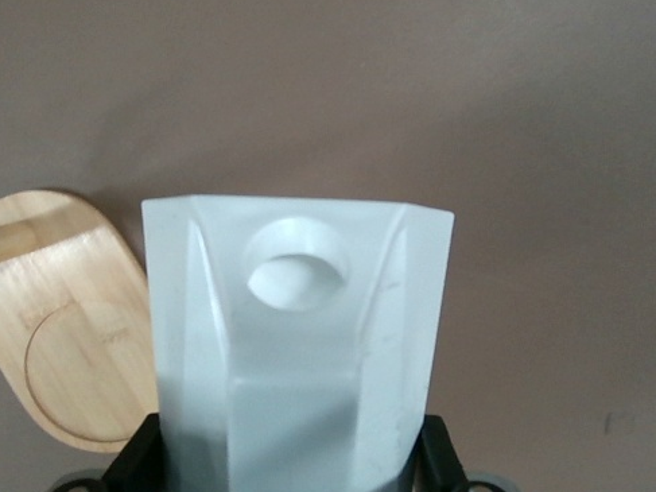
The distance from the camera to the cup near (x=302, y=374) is 108 millimetres.
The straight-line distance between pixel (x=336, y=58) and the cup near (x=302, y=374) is 323 millimetres.
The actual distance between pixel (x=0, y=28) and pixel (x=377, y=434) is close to 407 millimetres.
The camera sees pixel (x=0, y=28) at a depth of 375 millimetres.
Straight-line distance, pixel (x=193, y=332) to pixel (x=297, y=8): 325 millimetres.
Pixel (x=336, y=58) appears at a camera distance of 386 millimetres.
